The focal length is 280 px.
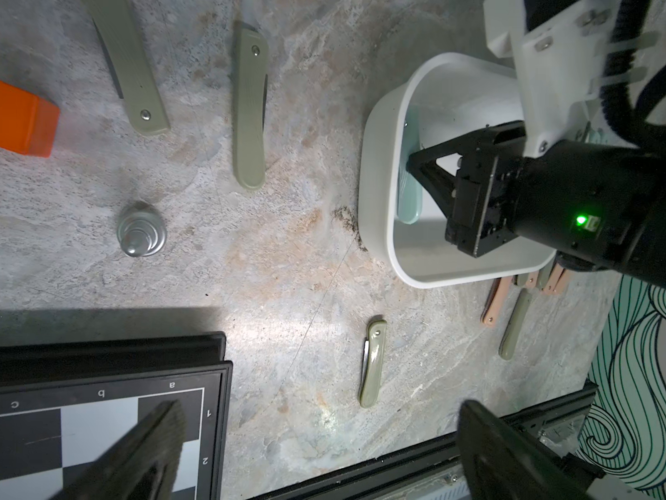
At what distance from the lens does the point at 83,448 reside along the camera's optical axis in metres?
0.163

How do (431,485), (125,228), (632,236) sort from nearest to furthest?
1. (632,236)
2. (125,228)
3. (431,485)

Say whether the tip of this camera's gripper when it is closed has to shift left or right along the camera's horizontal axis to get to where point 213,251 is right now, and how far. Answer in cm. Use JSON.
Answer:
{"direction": "left", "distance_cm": 8.8}

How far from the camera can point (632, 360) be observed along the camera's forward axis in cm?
60.1

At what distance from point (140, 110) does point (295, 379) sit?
9.56 inches

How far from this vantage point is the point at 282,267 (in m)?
0.243

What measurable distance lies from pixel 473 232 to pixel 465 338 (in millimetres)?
247

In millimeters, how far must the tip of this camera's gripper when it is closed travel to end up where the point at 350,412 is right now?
259

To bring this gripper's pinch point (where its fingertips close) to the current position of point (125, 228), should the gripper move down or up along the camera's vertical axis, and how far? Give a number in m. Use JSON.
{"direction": "up", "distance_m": 0.065}

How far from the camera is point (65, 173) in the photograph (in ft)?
0.537

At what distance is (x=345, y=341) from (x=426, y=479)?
0.284 metres

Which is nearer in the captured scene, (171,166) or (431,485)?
(171,166)

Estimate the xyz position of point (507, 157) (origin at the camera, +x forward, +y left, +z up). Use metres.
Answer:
(0.177, -0.105, 0.052)

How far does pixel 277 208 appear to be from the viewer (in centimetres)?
23.1

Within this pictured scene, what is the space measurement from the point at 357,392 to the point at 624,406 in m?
0.661

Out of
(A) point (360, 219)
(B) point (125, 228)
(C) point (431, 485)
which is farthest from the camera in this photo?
(C) point (431, 485)

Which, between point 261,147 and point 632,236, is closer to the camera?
point 632,236

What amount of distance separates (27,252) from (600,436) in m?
0.982

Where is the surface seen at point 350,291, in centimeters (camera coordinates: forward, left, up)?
(28.3, -1.7, -4.0)

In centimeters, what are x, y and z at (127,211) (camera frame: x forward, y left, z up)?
(18.3, 14.0, 2.5)

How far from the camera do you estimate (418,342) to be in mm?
348

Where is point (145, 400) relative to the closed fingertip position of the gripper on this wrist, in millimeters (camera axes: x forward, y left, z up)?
(80, 117, -40)

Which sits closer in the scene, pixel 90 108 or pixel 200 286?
pixel 90 108

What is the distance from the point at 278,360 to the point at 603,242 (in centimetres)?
24.3

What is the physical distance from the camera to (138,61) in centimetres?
16.4

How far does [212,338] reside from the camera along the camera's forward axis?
22.2 centimetres

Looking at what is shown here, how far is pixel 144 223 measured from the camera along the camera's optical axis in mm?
173
